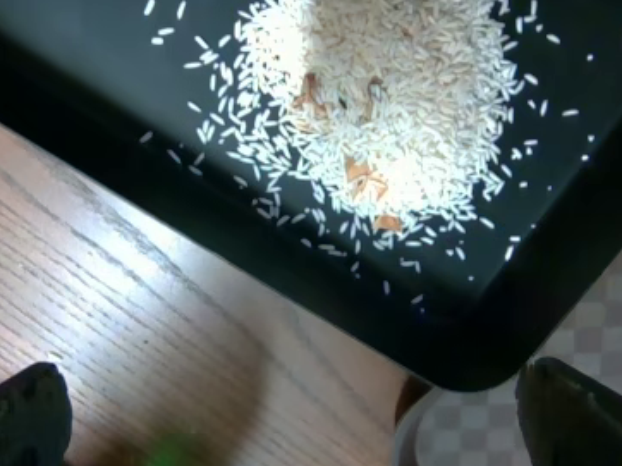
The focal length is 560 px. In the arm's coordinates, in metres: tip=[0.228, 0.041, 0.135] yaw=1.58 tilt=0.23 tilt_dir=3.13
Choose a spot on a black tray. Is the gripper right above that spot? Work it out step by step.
Black tray: at (7, 18)
Spot straight below the gripper: (285, 198)
Offset right in the image ≈ -0.112 m
Offset up in the image ≈ 0.072 m
Image right, in the arm's axes = (cos(yaw), sin(yaw)) = (cos(1.58), sin(1.58)) = (-0.009, 1.000)
Image up, in the arm's axes = (-sin(yaw), cos(yaw)) = (-1.000, -0.009)
Move = offset right · image right + offset up · image up = -0.112 · (-0.009, 1.000) + 0.072 · (-1.000, -0.009) = (-0.071, -0.113) m
Goal = tip + move = (0.228, 0.041) + (-0.071, -0.113) = (0.157, -0.072) m
Distance to move = √((-0.071)² + (-0.113)²) = 0.133 m
Lined up (within 0.02 m)? 0.133 ≥ 0.02, so no
